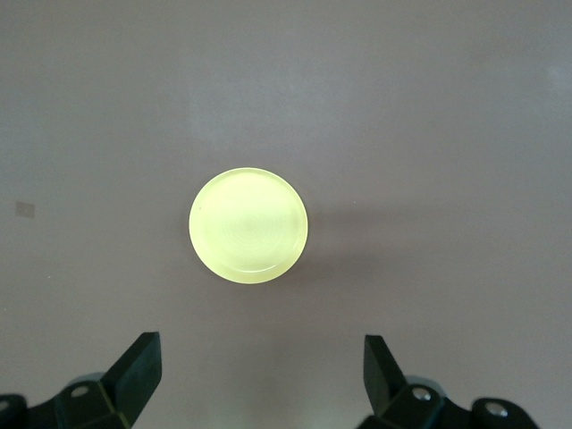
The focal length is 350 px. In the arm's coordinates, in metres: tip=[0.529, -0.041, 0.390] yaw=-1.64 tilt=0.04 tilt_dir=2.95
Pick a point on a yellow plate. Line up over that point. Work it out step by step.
Yellow plate: pixel (247, 219)
Going straight down, the gripper lands at: (280, 214)
Offset right in the image ~ -0.053 m
Offset up in the image ~ -0.007 m
Image right, in the arm's axes = (cos(yaw), sin(yaw)) = (cos(-1.64), sin(-1.64)) = (-0.069, -0.998)
Image up, in the arm's axes = (-sin(yaw), cos(yaw)) = (0.998, -0.069)
Move = offset right * image right + offset up * image up = -0.053 * (-0.069, -0.998) + (-0.007) * (0.998, -0.069) = (-0.003, 0.053) m
Target = tip + move = (0.529, -0.041) + (-0.003, 0.053) = (0.526, 0.012) m
Distance to move = sqrt((-0.003)**2 + 0.053**2) = 0.053 m
Lined up before moving (within 0.02 m)? 0.053 >= 0.02, so no
